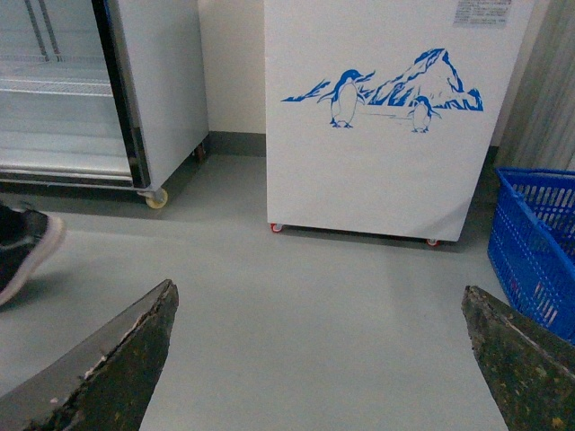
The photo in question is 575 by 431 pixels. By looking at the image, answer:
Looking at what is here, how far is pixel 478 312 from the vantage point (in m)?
0.092

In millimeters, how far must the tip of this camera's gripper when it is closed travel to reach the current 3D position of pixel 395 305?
736

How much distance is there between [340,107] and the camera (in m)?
0.777

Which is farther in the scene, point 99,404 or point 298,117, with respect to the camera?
point 298,117

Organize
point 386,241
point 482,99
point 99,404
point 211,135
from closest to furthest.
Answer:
point 99,404, point 482,99, point 386,241, point 211,135

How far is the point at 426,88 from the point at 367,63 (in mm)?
129

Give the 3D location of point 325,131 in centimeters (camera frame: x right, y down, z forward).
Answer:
(8.7, -20.1, 81.0)

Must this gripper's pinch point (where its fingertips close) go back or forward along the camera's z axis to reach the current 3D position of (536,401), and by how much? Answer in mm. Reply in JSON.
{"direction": "back", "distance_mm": 28}

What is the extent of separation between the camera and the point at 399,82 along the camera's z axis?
728 mm

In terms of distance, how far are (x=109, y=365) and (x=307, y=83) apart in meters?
0.772

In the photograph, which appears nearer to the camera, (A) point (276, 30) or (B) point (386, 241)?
(A) point (276, 30)

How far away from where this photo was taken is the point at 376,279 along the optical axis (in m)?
0.843

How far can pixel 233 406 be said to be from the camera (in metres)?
0.604

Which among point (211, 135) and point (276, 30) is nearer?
point (276, 30)

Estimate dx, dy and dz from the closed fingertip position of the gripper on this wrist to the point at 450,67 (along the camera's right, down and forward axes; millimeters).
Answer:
(311, -321, 596)

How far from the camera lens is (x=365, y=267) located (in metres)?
0.879

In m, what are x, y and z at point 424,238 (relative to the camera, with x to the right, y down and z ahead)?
(0.354, 0.046, 0.924)

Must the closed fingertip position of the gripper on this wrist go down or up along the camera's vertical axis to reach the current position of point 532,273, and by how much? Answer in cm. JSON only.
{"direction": "down", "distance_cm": 8.6}

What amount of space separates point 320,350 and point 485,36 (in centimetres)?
67.0

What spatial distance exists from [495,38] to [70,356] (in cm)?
81.9

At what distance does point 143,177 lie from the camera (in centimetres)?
93.9

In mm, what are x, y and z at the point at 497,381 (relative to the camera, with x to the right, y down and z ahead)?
(50, 38, 85)

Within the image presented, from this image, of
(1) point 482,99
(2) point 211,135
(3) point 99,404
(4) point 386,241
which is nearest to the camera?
(3) point 99,404

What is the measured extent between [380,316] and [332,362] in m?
0.155

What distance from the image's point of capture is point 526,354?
2.97 inches

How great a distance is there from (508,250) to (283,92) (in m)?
0.599

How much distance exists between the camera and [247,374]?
2.125 ft
